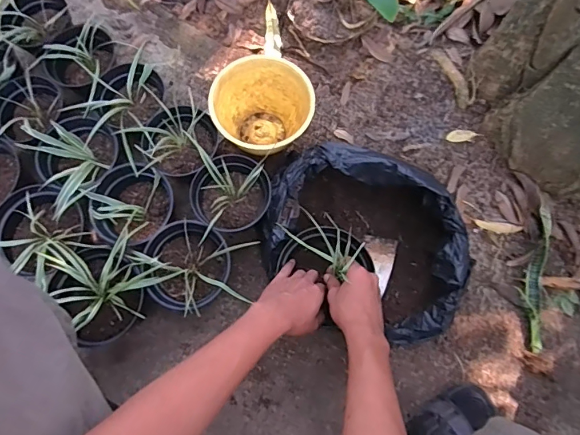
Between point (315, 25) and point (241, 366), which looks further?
point (315, 25)

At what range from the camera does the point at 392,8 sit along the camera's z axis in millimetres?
708

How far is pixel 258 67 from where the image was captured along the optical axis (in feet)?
2.470

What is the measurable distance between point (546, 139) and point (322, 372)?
0.515 m

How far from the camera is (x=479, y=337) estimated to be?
2.447ft

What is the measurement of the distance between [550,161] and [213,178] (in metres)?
0.551

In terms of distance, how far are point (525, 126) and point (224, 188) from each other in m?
0.502

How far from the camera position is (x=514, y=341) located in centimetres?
74.5

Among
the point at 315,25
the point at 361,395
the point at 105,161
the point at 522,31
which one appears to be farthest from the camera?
the point at 315,25

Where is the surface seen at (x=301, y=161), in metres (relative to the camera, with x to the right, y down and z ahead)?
(0.017, -0.088, 0.674)

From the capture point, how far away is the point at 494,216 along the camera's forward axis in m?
0.791

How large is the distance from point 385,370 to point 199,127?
483mm

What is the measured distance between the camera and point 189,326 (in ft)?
2.431

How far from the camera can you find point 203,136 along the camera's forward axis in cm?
74.9

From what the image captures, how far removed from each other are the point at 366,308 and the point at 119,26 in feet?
2.517

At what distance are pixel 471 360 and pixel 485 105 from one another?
455mm

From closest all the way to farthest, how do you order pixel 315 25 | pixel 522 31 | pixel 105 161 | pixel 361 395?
pixel 361 395
pixel 522 31
pixel 105 161
pixel 315 25

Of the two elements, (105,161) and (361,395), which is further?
(105,161)

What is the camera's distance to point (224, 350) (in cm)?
48.0

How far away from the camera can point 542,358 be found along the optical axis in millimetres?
717

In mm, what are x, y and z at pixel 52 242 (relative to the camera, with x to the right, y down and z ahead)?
(-371, 39, 659)

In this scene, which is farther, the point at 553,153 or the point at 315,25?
the point at 315,25

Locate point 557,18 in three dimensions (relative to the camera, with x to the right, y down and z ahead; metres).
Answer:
(0.360, -0.271, 0.590)
